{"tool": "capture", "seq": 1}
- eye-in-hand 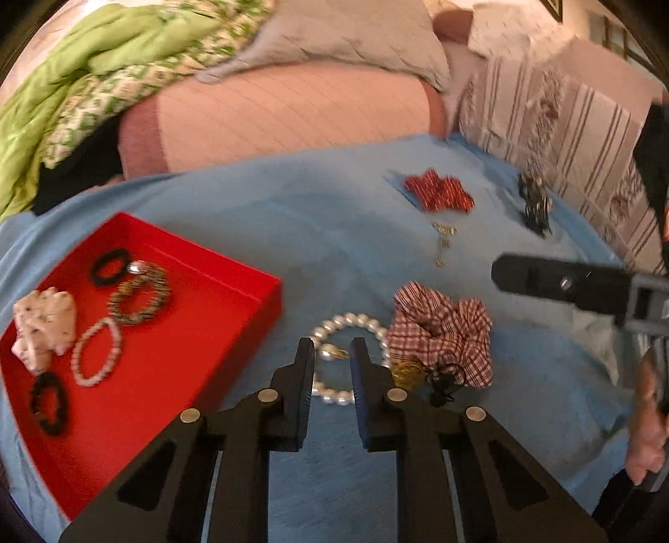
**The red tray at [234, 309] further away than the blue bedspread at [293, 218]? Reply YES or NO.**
NO

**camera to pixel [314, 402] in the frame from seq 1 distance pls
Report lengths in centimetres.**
Somewhere near 14.9 cm.

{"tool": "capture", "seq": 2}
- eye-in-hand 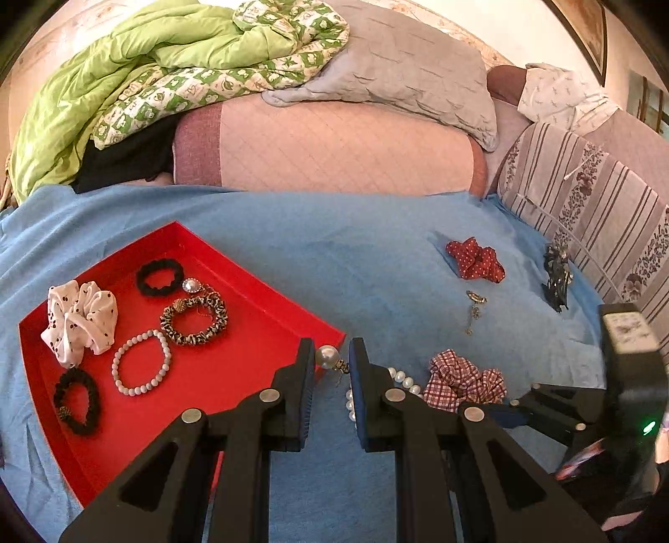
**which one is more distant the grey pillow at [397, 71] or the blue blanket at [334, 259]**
The grey pillow lies farther out.

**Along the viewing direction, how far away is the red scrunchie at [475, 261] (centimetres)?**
That's 33.3 cm.

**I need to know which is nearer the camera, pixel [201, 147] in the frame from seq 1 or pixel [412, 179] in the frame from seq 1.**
It's pixel [412, 179] in the frame from seq 1.

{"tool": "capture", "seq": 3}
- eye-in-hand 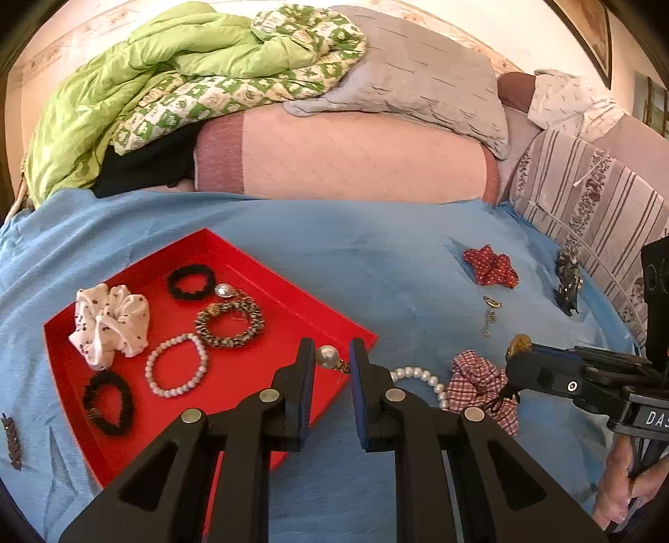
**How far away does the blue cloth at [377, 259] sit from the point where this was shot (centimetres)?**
Depth: 34.7 cm.

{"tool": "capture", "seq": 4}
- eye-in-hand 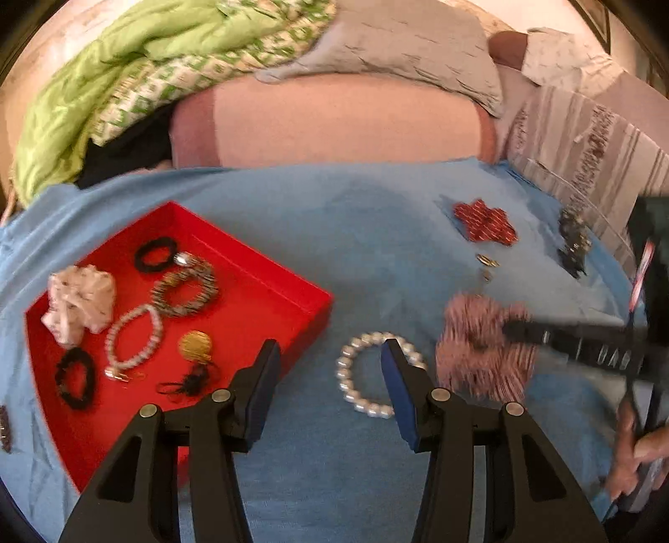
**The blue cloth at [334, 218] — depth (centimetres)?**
About 30.9 cm from the camera.

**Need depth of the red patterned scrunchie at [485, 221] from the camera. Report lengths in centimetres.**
Maybe 29.7 cm.

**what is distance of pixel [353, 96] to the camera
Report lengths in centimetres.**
Looks like 41.5 cm.

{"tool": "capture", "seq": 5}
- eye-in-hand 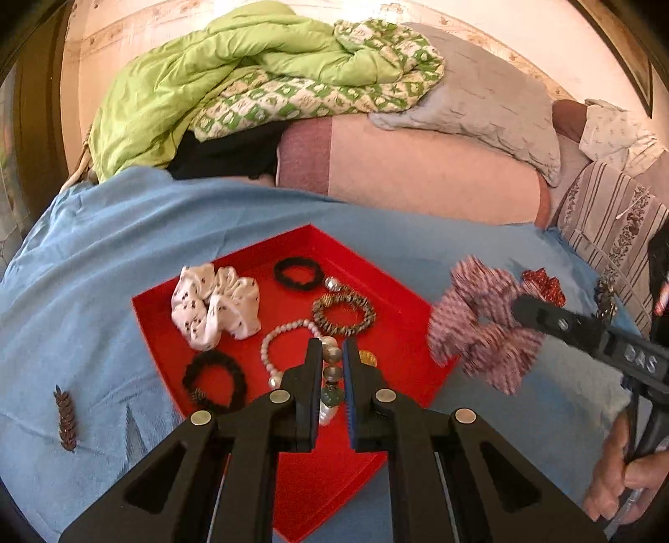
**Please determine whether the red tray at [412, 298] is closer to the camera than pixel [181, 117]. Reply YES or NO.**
YES

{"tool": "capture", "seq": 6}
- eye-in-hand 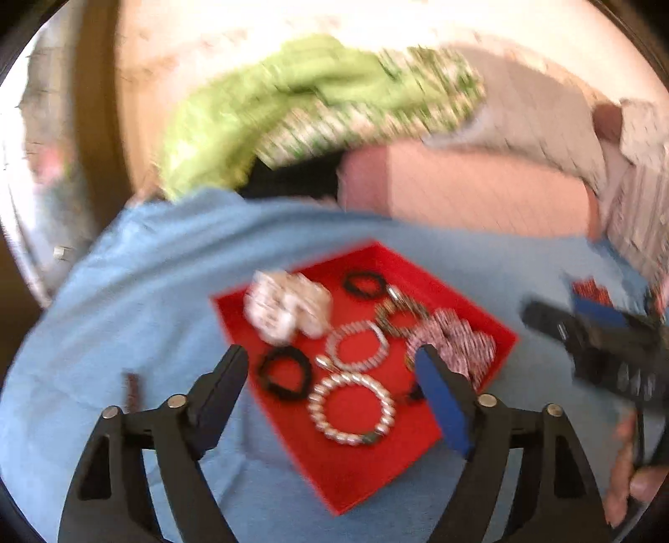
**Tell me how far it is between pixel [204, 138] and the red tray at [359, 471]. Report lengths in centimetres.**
~63.8 cm

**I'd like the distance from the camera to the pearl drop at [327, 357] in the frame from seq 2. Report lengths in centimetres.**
The depth is 12.8 cm.

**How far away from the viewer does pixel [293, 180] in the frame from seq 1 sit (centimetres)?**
About 34.3 cm.

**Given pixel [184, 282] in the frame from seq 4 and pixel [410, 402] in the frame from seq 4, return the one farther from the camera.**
Farther: pixel [184, 282] in the frame from seq 4

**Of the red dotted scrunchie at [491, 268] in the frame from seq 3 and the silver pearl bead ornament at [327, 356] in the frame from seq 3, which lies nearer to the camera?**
That would be the silver pearl bead ornament.

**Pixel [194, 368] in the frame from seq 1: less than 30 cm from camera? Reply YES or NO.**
YES

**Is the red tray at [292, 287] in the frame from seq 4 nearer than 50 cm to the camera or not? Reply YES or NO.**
YES

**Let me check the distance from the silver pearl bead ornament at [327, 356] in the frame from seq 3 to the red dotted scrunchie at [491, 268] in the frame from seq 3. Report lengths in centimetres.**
approx 32.9 cm

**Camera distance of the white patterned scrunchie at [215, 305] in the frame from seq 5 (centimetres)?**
The depth is 19.2 cm.

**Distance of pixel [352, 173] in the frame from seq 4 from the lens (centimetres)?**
Approximately 41.6 cm.

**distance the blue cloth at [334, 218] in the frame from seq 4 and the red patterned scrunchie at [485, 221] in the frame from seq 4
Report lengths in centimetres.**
That's roughly 20.4 cm.

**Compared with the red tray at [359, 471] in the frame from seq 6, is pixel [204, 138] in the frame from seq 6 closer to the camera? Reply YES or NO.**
NO

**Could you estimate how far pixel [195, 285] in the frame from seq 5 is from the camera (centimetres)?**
Maybe 21.0 cm.

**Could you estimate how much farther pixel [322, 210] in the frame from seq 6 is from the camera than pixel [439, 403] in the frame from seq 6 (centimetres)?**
My estimate is 41.4 cm.

